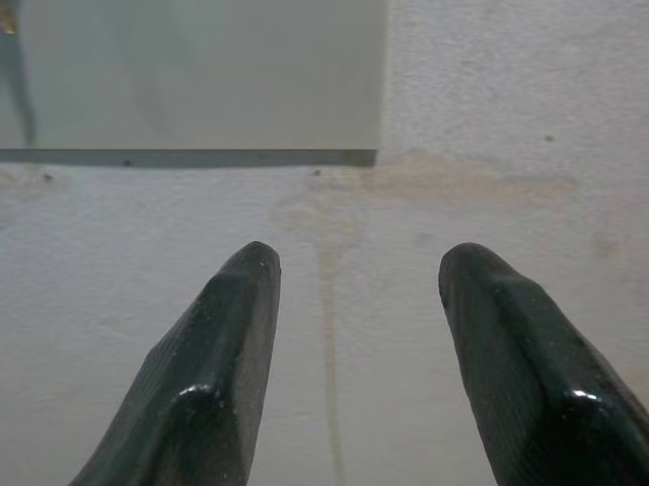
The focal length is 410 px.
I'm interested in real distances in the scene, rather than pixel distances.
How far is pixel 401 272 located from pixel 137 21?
0.675ft

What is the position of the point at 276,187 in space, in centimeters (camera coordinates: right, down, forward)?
(-2.9, -3.0, 24.7)

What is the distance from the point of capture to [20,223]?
0.868 feet

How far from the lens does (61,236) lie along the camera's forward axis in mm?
268

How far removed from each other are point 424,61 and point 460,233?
105mm

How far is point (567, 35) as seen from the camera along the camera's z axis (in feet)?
0.68

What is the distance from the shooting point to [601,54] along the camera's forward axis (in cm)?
21.0

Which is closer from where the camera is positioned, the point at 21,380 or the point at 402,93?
the point at 402,93

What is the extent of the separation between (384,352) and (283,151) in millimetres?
165

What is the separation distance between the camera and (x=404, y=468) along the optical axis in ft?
1.18

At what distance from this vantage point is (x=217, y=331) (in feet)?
0.21

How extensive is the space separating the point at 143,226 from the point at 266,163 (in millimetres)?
92

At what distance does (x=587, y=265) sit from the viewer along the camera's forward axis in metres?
0.26

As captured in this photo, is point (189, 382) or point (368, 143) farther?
point (368, 143)

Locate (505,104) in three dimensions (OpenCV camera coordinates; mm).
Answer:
(98, -73, 223)

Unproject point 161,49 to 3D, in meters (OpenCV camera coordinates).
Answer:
(-0.084, -0.097, 0.210)

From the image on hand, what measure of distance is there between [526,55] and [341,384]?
0.25 m

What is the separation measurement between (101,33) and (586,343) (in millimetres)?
244

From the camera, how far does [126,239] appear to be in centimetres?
26.7

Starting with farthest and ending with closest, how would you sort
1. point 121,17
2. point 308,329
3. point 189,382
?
point 308,329 > point 121,17 > point 189,382

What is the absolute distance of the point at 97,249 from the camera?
0.891 feet

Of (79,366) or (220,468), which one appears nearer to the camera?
(220,468)

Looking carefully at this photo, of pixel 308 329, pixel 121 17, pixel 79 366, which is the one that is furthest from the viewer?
pixel 79 366
